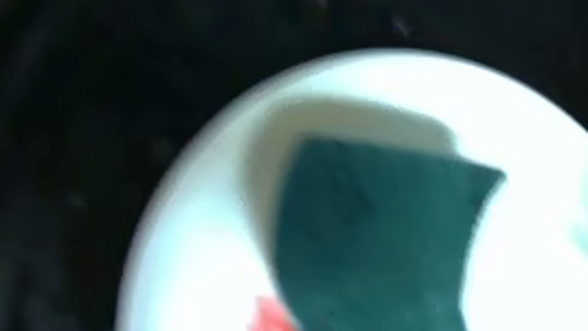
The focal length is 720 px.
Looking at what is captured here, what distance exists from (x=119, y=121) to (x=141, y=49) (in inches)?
1.07

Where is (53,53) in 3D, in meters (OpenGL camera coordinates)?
(-0.082, 0.038, -0.240)

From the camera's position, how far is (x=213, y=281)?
23.4 centimetres

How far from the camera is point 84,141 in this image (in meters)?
0.237

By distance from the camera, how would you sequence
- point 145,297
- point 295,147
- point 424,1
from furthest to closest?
point 424,1 → point 295,147 → point 145,297

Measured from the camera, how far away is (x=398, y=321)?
0.752ft

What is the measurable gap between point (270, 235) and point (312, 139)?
36mm

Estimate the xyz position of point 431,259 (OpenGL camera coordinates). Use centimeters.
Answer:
(4.6, -3.2, -24.3)

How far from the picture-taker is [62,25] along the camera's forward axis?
241 mm

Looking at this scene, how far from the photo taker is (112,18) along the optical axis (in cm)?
24.7

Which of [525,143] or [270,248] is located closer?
[270,248]

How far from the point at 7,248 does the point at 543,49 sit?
20.8 cm

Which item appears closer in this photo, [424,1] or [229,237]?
[229,237]

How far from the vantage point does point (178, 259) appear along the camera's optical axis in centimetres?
23.2

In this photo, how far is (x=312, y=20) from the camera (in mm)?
262

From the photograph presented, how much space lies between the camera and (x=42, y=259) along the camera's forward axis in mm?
227

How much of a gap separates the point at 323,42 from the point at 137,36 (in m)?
0.067

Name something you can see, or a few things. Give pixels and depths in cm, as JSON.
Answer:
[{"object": "mint-green plate", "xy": [560, 244], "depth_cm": 26.2}, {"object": "green sponge", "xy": [378, 297], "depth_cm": 23.1}]
